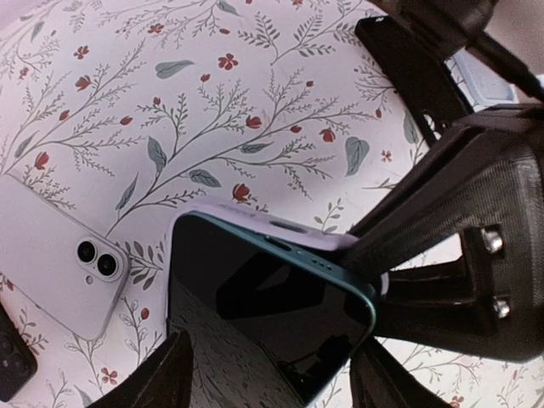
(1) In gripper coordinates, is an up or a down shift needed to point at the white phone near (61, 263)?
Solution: For pointing at the white phone near (61, 263), the required vertical shift in the gripper's frame is down.
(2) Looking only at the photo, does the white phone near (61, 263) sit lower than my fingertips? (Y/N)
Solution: N.
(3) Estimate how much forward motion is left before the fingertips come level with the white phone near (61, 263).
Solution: The remaining forward travel before the fingers are even with the white phone near (61, 263) is 6.4 centimetres.
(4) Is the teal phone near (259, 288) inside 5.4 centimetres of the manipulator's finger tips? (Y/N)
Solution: Y
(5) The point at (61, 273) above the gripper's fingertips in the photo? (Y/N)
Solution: Y.
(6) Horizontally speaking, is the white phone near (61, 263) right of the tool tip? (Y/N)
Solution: N
